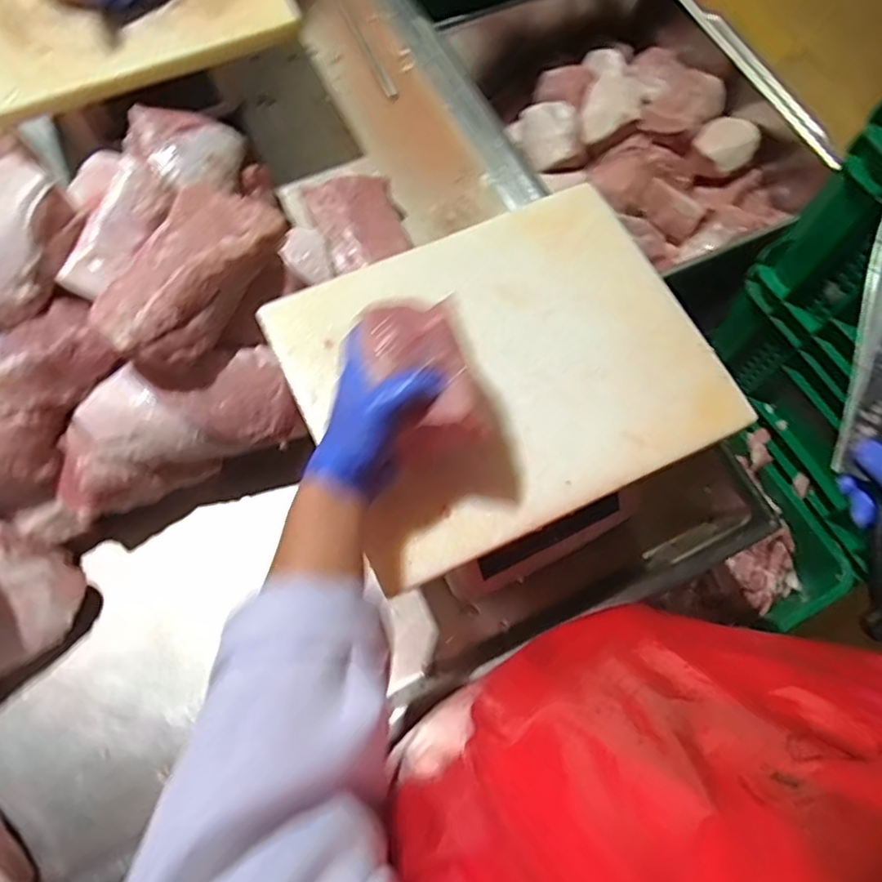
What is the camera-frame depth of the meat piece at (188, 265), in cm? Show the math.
Edges: (254, 197), (127, 358)
Physical size parallel to the image plane ≈ 20.6 cm
Size in the image = √((254 − 127)² + (358 − 197)²) = 205 px
Focal length ≈ 630 px
Distance = focal length × physical size / size in the image = 630 × 20.6 / 205 = 63.3 cm
